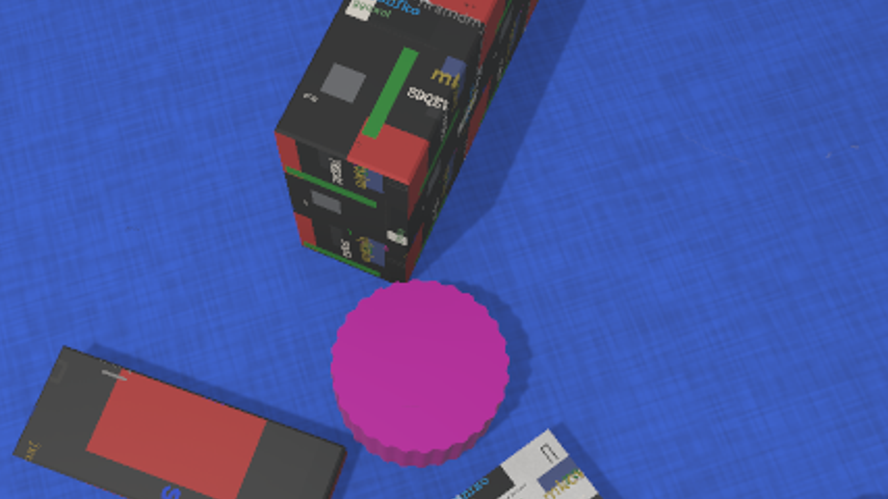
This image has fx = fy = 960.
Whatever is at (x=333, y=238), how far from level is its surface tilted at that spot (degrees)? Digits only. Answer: 90
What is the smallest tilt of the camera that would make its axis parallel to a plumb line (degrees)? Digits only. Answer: 22
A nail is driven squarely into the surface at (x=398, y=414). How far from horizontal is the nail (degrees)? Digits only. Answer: 90
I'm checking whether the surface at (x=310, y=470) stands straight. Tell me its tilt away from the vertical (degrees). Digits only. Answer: 90
